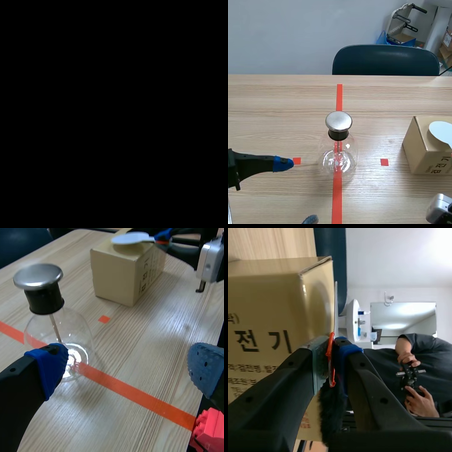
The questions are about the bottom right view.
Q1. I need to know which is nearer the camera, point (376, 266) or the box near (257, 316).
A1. box near (257, 316)

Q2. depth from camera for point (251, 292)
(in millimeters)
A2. 122

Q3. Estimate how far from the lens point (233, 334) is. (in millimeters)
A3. 146

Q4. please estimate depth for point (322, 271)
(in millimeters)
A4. 162

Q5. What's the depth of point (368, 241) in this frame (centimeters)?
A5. 169.5

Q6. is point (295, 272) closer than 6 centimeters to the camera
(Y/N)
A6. N.

